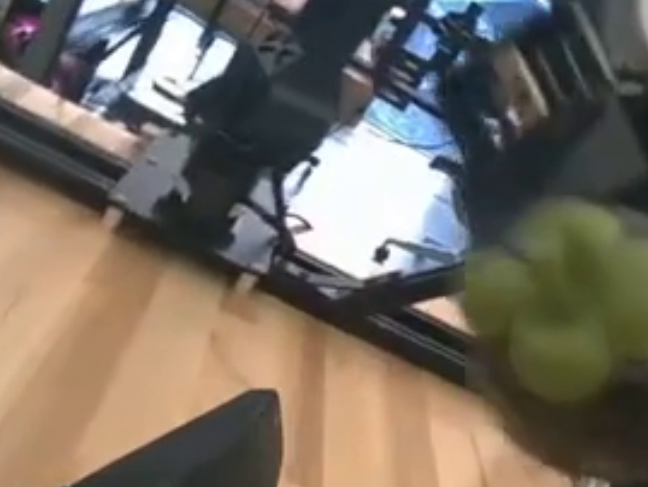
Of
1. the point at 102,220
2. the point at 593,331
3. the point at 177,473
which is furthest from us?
the point at 102,220

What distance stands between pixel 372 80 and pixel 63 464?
163.7 centimetres

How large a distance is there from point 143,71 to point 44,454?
9.049 feet

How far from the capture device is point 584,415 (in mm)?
173

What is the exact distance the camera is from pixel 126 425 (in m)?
0.43

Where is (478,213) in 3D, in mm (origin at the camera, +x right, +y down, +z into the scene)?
(49, -9, 243)

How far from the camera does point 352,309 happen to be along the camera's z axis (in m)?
0.66

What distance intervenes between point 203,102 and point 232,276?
0.14m

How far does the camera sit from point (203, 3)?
5.829 feet

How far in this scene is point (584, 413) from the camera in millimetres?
173

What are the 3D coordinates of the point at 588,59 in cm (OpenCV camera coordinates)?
(8.4, -5.9, 24.1)

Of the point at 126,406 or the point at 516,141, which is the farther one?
the point at 126,406

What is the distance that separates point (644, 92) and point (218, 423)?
0.27 m

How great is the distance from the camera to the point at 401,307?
2.179 feet

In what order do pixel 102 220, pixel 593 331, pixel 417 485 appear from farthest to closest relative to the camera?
pixel 102 220 > pixel 417 485 > pixel 593 331

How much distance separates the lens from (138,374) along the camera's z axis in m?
0.48

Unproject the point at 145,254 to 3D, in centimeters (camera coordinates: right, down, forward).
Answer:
(-12.7, 0.9, 60.9)

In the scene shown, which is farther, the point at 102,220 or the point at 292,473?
the point at 102,220

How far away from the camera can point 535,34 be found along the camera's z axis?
24.7 centimetres

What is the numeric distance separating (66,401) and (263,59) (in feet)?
0.90

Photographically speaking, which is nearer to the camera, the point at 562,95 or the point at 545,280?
the point at 545,280

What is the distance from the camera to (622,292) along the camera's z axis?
16.2 cm

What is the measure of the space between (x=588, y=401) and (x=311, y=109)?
0.44 m
